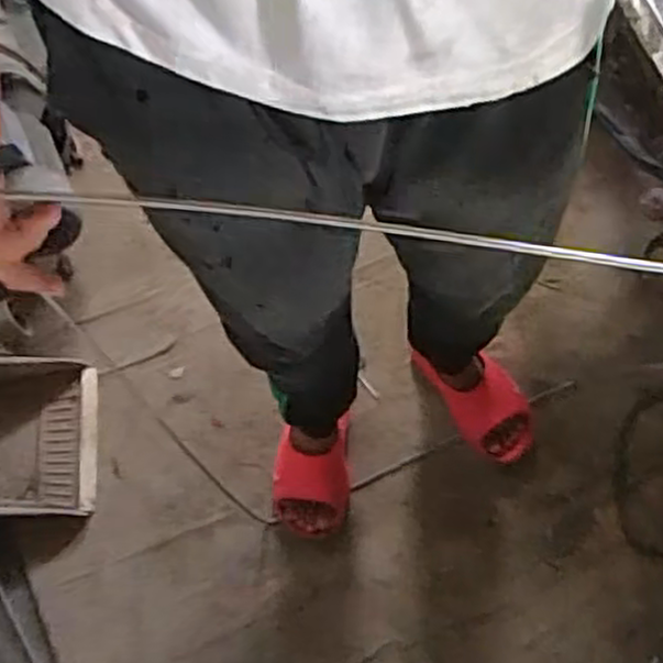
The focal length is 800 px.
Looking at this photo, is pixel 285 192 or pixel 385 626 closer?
pixel 285 192

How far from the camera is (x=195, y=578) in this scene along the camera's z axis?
126.0 cm

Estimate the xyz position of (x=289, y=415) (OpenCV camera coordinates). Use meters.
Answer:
(-0.054, 0.125, 1.155)

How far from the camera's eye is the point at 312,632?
118.6 cm

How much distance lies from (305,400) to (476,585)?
0.406 metres

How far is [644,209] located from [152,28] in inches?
43.18

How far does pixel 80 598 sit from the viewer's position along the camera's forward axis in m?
1.261

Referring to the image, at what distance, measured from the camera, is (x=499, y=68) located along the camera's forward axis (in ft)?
1.560

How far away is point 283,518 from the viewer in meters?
1.229

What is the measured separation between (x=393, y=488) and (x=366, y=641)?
9.58 inches

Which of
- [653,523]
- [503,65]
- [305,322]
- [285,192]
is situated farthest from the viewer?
[653,523]

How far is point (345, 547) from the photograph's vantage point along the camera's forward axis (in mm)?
1235

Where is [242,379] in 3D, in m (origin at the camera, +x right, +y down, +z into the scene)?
(-0.141, 0.089, 1.374)

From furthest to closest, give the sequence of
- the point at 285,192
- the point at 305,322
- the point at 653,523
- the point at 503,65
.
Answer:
the point at 653,523 > the point at 305,322 > the point at 285,192 > the point at 503,65

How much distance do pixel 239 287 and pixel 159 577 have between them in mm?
729

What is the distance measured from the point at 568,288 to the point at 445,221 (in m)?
0.754

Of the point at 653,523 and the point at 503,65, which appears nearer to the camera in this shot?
the point at 503,65

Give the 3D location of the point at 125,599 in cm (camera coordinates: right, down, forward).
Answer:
(-31.4, 42.2, 125.3)

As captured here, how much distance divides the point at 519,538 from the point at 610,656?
23.1cm

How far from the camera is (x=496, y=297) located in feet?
2.605

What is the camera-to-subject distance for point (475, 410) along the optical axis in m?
1.235

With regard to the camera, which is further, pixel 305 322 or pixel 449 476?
pixel 449 476

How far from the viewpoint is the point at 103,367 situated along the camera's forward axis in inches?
54.78
